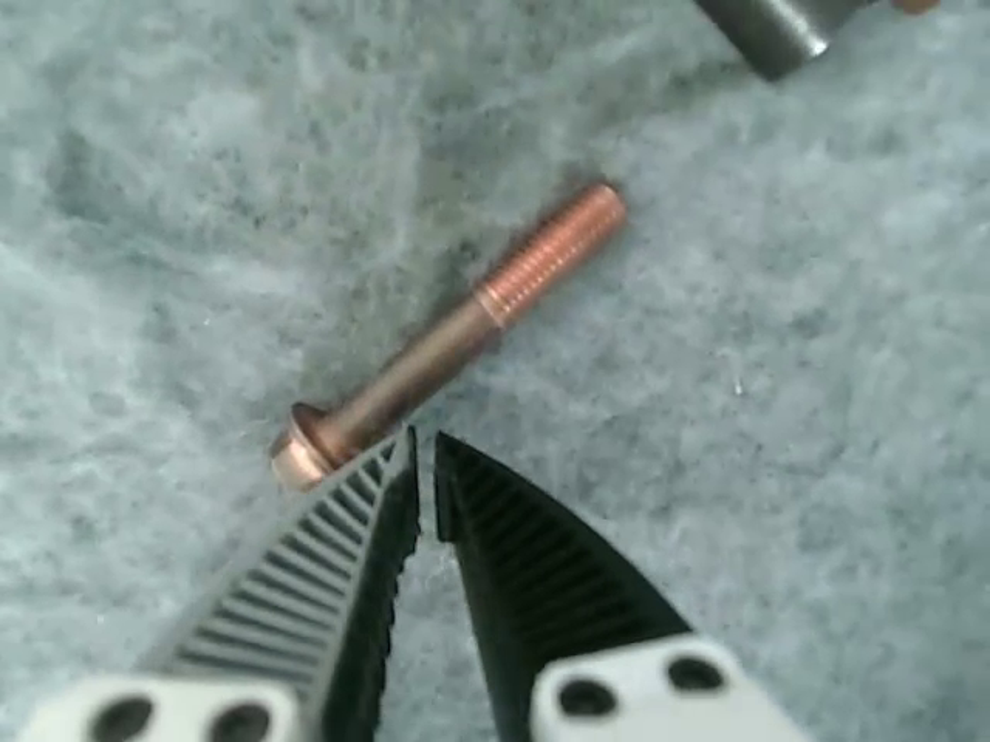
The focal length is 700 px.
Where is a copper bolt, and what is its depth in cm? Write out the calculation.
Location: (466, 317)
Opposite edges: (274, 469), (625, 205)
Size in the image = √((625 − 274)² + (469 − 205)²) = 439 px
Physical size ≈ 8.2 cm
Distance from the camera = focal length × physical size ÷ size in the image = 700 × 8.2 ÷ 439 = 13.1 cm
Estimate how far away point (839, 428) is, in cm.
14.2
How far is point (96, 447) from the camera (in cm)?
14.0
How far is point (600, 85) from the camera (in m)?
0.118
